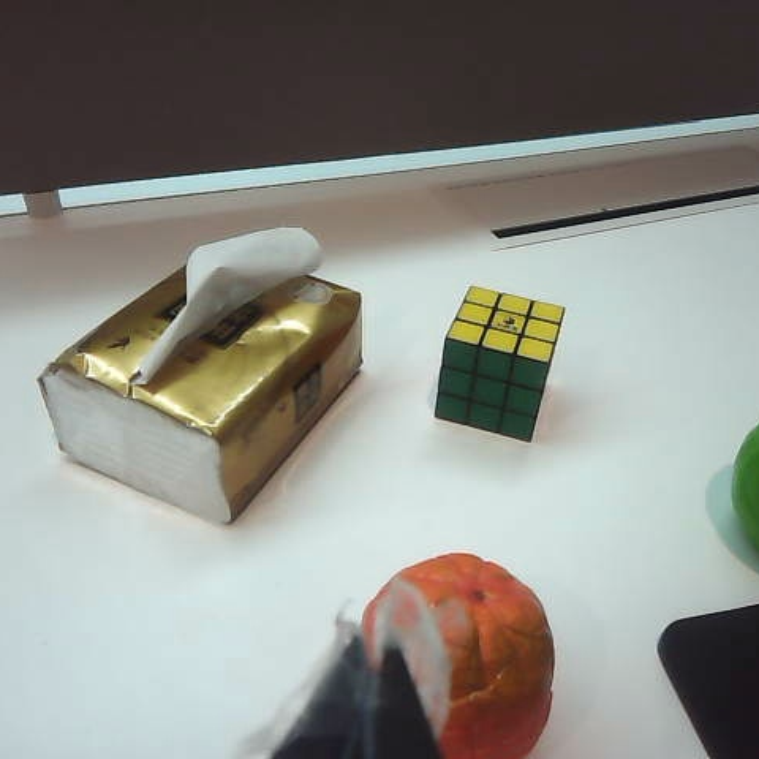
<question>If a wiper moved rightward across the whole photo, which would it pass later, the gold tissue pack or the cube at pixel x=502, y=336?</question>
<answer>The cube.</answer>
<question>Which half of the frame is the better place to drop a tool that must not touch the gold tissue pack, right or left?</question>
<answer>Right.</answer>
<question>If an object at the centre and the cube at pixel x=502, y=336 were listed from right to left, would the cube at pixel x=502, y=336 be listed after or before the centre object?</question>
<answer>Before.</answer>
<question>Does the orange at pixel x=502, y=652 fail to be farther from the camera than the cube at pixel x=502, y=336?</question>
<answer>Yes.</answer>
<question>Which half of the photo, left or right, would you crop off to get rid of the orange at pixel x=502, y=652?</question>
<answer>Right.</answer>
